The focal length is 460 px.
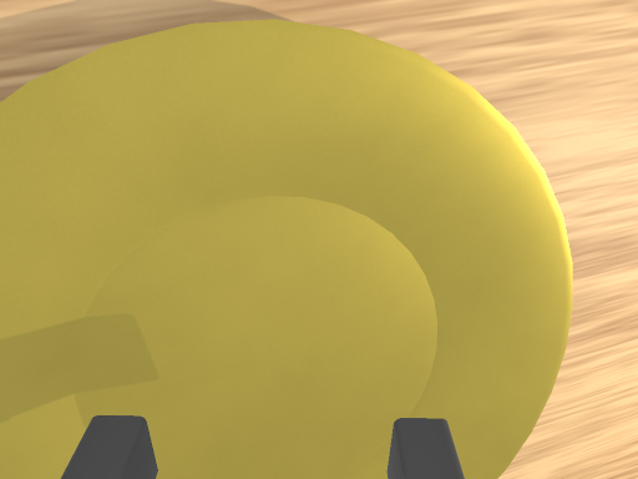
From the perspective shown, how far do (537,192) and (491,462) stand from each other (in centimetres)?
11.7

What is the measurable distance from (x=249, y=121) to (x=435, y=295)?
0.304ft

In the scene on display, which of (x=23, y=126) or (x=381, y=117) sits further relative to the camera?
(x=381, y=117)

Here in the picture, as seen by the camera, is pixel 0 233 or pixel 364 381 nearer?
pixel 0 233

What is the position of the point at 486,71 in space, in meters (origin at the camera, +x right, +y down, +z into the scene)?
(0.054, -0.054, 0.148)

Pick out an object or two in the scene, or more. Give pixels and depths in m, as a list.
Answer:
- plate [272,257]: 0.148 m

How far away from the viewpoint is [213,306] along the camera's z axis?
0.149 meters

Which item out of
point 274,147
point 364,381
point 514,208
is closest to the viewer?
point 274,147

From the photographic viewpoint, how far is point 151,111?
0.376 ft

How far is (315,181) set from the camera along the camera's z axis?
0.459 ft

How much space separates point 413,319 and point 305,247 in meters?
0.052

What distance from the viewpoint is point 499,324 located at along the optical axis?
173 millimetres

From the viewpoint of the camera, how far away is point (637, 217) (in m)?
0.186

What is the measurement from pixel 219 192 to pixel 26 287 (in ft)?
0.191

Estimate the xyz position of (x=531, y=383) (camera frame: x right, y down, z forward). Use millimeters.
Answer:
(84, 57, 182)

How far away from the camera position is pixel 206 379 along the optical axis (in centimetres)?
15.8

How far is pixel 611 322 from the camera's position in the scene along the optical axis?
20.5 cm

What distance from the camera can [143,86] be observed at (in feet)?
0.363
